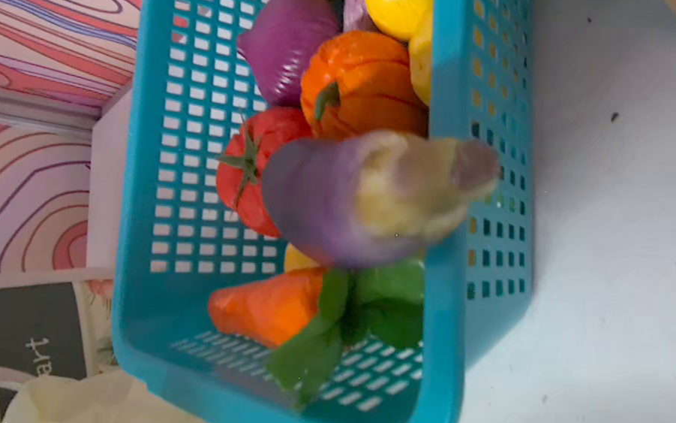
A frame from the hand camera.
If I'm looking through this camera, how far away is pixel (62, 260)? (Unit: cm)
80.8 centimeters.

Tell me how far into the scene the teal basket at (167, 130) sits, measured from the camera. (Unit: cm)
34.8 centimeters.

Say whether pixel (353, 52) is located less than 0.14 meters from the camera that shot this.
No.

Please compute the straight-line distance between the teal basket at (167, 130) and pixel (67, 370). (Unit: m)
0.236 meters.

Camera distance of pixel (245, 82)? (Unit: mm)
371 millimeters.

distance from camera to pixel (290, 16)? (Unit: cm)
31.1 centimeters.

